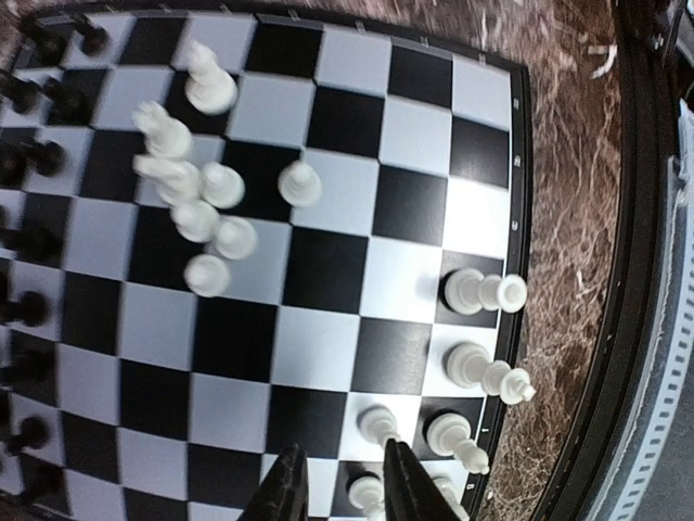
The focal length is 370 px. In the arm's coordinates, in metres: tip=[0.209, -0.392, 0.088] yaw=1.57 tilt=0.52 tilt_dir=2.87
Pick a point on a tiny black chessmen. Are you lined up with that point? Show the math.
Tiny black chessmen: pixel (33, 436)
Where the gripper would land: (326, 406)
Error right in the picture: about -0.135 m
Error up in the picture: about -0.021 m
Picture right, in the arm's axes = (cos(yaw), sin(yaw)) = (cos(1.57), sin(1.57)) = (0.001, 1.000)
Picture up, in the arm's axes = (-sin(yaw), cos(yaw)) = (-1.000, 0.001)
Move = error right * picture right + error up * picture up = -0.135 * (0.001, 1.000) + (-0.021) * (-1.000, 0.001) = (0.021, -0.135) m
Goal = tip + move = (0.209, -0.392) + (0.021, -0.135) = (0.230, -0.527) m
Length of the move = sqrt(0.021^2 + (-0.135)^2) = 0.137 m
Lined up (within 0.02 m)? 0.137 >= 0.02, so no
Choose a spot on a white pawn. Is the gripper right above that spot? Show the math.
White pawn: pixel (449, 433)
Where the gripper would land: (326, 406)
Error right in the picture: about 0.050 m
Error up in the picture: about -0.014 m
Picture right, in the arm's axes = (cos(yaw), sin(yaw)) = (cos(1.57), sin(1.57)) = (0.001, 1.000)
Picture up, in the arm's axes = (-sin(yaw), cos(yaw)) = (-1.000, 0.001)
Move = error right * picture right + error up * picture up = 0.050 * (0.001, 1.000) + (-0.014) * (-1.000, 0.001) = (0.014, 0.050) m
Goal = tip + move = (0.209, -0.392) + (0.014, 0.050) = (0.223, -0.342) m
Length of the move = sqrt(0.014^2 + 0.050^2) = 0.052 m
Lined up (within 0.02 m)? 0.052 >= 0.02, so no
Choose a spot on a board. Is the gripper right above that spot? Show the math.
Board: pixel (171, 401)
Where the gripper would land: (326, 406)
Error right in the picture: about -0.063 m
Error up in the picture: about 0.002 m
Picture right, in the arm's axes = (cos(yaw), sin(yaw)) = (cos(1.57), sin(1.57)) = (0.001, 1.000)
Picture up, in the arm's axes = (-sin(yaw), cos(yaw)) = (-1.000, 0.001)
Move = error right * picture right + error up * picture up = -0.063 * (0.001, 1.000) + 0.002 * (-1.000, 0.001) = (-0.002, -0.063) m
Goal = tip + move = (0.209, -0.392) + (-0.002, -0.063) = (0.207, -0.455) m
Length of the move = sqrt((-0.002)^2 + (-0.063)^2) = 0.063 m
Lined up (within 0.02 m)? 0.063 >= 0.02, so no
